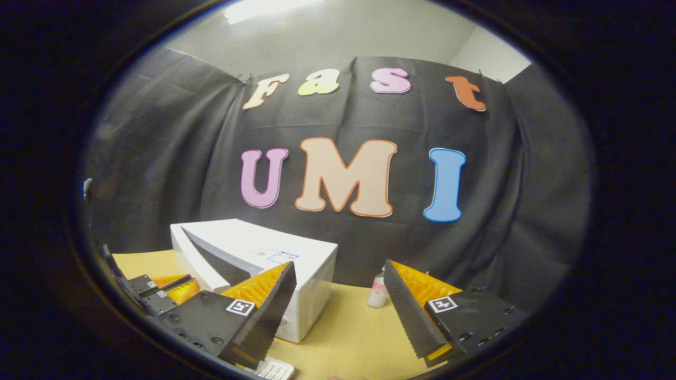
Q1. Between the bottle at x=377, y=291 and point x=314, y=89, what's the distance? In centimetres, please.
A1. 98.8 cm

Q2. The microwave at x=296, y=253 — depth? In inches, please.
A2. 14.7 in

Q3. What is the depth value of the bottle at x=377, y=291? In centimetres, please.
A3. 43.5 cm

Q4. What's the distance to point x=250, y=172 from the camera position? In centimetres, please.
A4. 72.5 cm

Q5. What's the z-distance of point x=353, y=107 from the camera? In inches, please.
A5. 24.5 in

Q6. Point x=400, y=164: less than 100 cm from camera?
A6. yes

